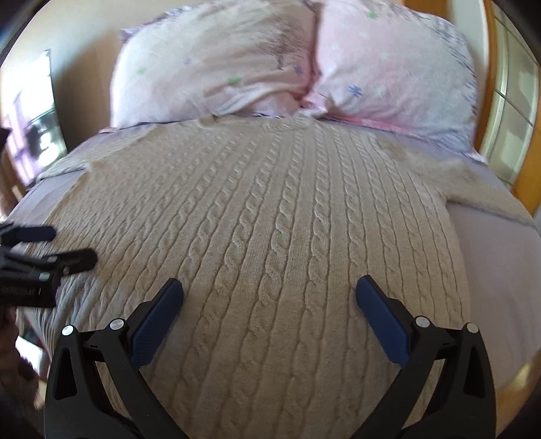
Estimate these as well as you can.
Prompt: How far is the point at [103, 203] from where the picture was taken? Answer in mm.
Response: It's 168 millimetres away.

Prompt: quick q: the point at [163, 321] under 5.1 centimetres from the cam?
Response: no

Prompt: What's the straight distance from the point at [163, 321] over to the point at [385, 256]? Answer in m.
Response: It comes to 0.138 metres.

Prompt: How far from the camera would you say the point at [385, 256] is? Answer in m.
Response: The camera is 0.126 metres from the point at [385, 256].

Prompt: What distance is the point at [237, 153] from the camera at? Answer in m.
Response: The depth is 0.231 metres.

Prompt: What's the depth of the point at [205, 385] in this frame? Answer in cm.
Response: 7.3 centimetres.

